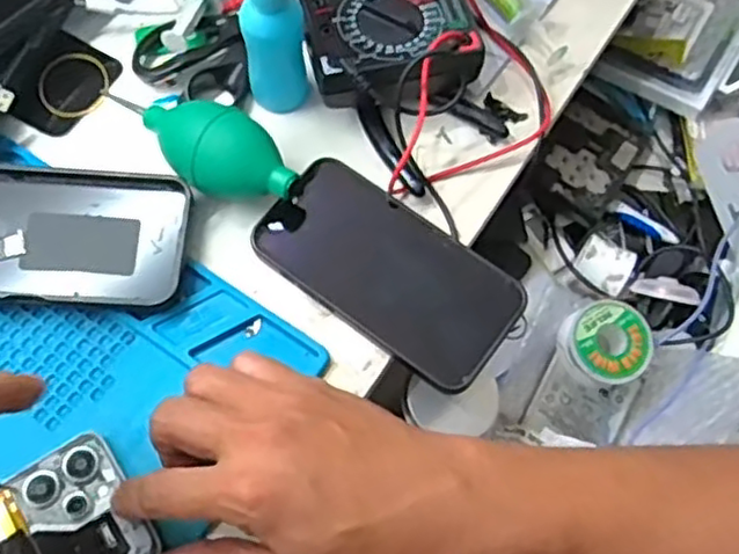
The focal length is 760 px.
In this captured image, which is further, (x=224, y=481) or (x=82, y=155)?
(x=82, y=155)

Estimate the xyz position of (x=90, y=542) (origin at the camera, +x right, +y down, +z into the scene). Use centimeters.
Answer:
(-13.3, 12.7, 36.6)

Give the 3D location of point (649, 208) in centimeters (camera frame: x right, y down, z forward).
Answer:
(21.2, -5.2, 57.8)

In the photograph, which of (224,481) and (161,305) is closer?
(224,481)

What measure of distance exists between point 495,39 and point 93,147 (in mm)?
260

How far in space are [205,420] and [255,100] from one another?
227mm

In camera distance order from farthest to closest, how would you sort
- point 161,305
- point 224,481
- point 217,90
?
point 217,90, point 161,305, point 224,481

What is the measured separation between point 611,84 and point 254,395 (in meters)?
0.415

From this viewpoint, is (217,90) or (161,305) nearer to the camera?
(161,305)

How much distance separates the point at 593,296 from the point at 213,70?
0.291 meters

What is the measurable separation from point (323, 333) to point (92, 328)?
0.415 ft

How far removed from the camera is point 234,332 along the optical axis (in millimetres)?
417

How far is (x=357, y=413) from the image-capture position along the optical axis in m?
0.349

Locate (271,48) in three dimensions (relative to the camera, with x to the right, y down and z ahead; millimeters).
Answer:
(-55, -130, 433)

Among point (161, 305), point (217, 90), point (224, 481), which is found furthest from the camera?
point (217, 90)

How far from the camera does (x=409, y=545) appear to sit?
322 mm

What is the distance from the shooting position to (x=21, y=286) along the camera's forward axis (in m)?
0.413

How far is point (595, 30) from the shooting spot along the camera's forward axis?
0.514m

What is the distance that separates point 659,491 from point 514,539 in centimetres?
6.8

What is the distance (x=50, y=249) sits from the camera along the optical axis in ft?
1.386

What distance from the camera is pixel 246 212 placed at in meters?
0.447

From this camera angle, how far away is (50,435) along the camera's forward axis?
1.291 ft

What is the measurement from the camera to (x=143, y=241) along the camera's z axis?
426mm
